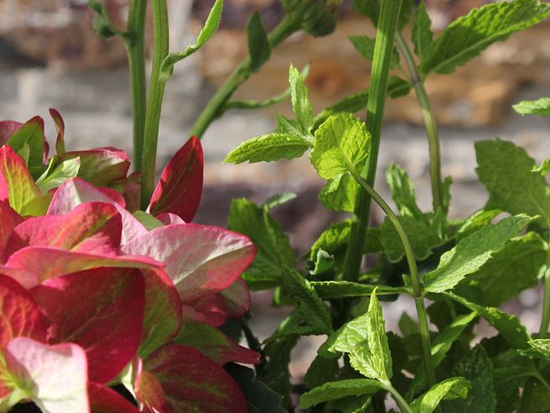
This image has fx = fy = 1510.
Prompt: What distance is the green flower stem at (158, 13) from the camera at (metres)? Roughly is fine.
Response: 0.38m

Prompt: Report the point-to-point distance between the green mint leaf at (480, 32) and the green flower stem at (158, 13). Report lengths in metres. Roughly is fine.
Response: 0.10m

